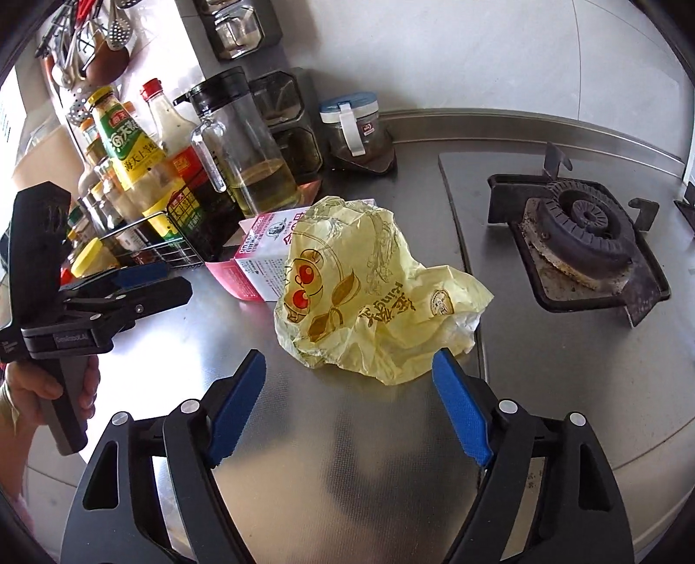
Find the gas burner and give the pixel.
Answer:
(582, 230)

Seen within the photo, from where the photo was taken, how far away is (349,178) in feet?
1.162

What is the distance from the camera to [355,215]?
15.6cm

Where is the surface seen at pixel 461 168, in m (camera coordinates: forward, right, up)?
(0.295, 0.146, 0.149)

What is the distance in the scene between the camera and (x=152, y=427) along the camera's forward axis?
0.061 metres

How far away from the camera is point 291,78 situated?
10.82 inches

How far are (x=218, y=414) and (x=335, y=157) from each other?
0.346 metres

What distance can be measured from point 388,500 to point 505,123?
0.515 meters

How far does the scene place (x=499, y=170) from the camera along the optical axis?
27.8 cm

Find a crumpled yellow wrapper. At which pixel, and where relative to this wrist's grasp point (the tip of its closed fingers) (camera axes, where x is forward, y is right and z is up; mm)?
[369, 304], offset (37, 13, 25)

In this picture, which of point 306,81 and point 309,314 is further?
point 306,81

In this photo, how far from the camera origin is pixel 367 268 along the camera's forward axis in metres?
0.163

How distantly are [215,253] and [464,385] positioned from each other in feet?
1.045

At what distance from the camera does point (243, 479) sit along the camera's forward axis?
141 mm

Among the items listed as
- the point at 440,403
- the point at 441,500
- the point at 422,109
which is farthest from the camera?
the point at 422,109

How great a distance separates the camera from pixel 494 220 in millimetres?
214

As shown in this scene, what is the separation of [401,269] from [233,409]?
4.73 inches

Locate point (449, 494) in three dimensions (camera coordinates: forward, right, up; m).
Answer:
(0.112, 0.060, -0.122)

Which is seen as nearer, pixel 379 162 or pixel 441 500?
pixel 441 500
